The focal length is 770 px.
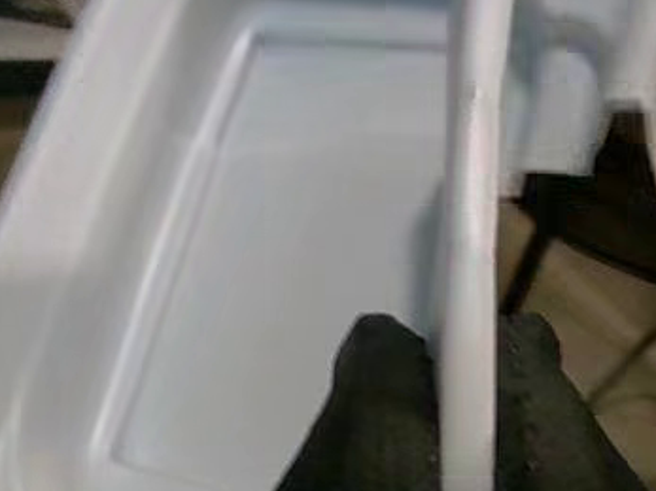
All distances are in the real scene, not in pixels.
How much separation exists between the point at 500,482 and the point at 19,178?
130mm

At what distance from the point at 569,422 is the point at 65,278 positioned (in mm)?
126

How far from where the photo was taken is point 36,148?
163 mm

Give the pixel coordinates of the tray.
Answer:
(237, 238)

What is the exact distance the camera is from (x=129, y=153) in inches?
6.86

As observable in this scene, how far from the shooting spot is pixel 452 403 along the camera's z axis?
6.9 cm

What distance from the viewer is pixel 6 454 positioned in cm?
16.2

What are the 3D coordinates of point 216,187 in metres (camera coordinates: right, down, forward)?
(-0.025, -0.013, 0.176)

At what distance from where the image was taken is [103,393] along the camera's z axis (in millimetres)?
167

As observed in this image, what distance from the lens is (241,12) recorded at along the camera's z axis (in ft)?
0.628

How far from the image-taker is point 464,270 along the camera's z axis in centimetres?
7.6

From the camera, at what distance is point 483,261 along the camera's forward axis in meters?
0.077

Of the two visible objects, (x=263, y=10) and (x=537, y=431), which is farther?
(x=263, y=10)

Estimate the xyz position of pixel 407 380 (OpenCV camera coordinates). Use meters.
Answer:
(0.008, 0.013, 0.073)

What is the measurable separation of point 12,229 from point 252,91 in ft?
0.205

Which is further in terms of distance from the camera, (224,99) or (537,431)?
(224,99)
